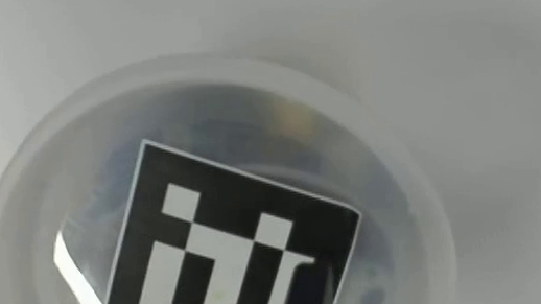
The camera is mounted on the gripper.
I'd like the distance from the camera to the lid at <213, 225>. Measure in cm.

19.5 centimeters

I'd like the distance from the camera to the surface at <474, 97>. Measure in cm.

25.5 centimeters

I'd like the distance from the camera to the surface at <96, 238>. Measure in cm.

21.1 centimeters

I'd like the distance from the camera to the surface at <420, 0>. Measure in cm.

24.8 centimeters

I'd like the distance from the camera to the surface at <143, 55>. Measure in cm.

26.6 centimeters

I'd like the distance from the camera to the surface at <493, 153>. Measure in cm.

25.9 centimeters

